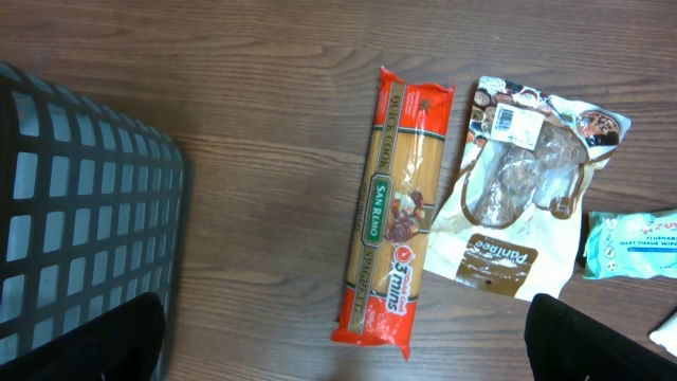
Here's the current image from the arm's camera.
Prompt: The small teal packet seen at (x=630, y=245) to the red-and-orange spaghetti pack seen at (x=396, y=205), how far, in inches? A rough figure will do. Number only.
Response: 10

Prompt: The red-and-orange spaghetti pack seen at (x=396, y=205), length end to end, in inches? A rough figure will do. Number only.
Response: 11

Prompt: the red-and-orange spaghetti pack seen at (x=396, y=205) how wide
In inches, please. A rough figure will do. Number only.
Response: 3

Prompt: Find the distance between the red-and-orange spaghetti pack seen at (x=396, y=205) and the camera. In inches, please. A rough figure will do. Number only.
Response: 14

